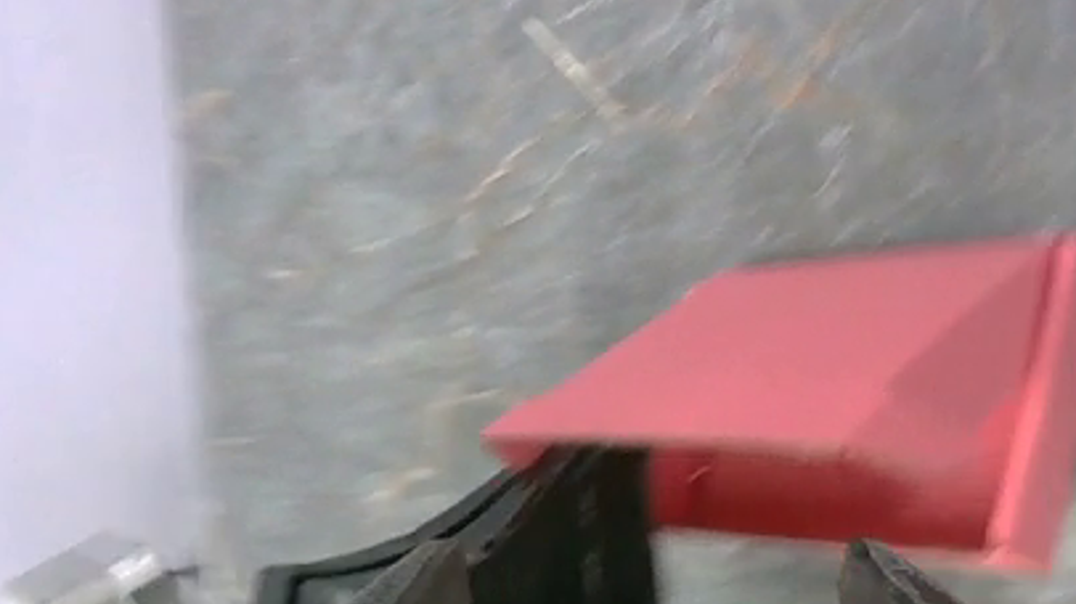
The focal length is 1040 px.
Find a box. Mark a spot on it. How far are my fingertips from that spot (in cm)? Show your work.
Where the fingertips would meet: at (650, 566), depth ≈ 14.9 cm
Box: at (844, 390), depth ≈ 21.4 cm
Forward = object depth - fingertip depth = 21.4 - 14.9 = 6.5 cm
Right of the fingertips ≈ 3.9 cm
Down from the fingertips ≈ -2.8 cm
Total distance = √(forward² + right² + down²) = √(6.5² + 3.9² + (-2.8)²) = 8.1 cm
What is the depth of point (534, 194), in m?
0.417
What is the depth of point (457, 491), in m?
0.488
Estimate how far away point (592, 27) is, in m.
0.381
